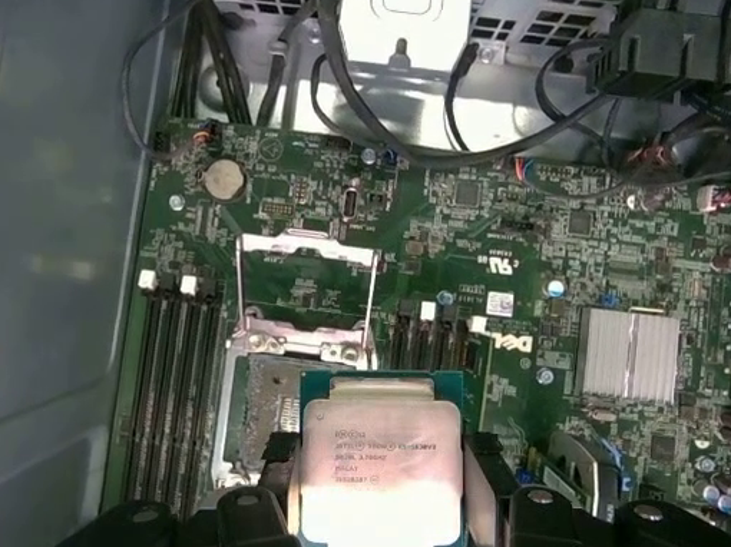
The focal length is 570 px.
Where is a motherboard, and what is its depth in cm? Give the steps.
Location: (584, 317)
Edge pixels: (131, 311), (726, 379)
Size in pixels = sqrt((726 - 131)**2 + (379 - 311)**2) = 599 px
True size ~ 29.8 cm
Distance from the camera = focal length * true size / size in pixels = 570 * 29.8 / 599 = 28.4 cm
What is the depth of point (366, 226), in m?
0.288
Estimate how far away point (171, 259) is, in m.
0.289
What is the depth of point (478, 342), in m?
0.281
